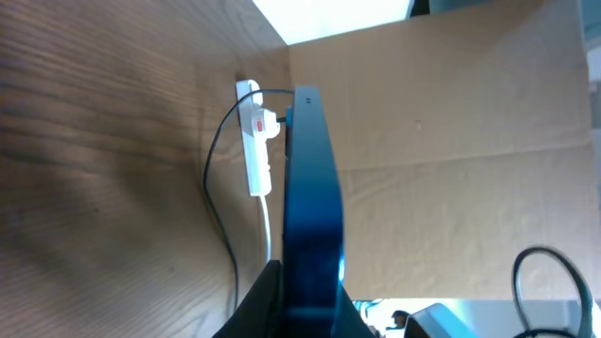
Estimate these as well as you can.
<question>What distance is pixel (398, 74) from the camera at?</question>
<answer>34.2 inches</answer>
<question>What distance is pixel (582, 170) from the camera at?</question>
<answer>30.4 inches</answer>
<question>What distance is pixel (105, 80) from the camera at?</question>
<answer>10.2 inches</answer>
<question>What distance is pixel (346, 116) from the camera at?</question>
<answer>36.3 inches</answer>
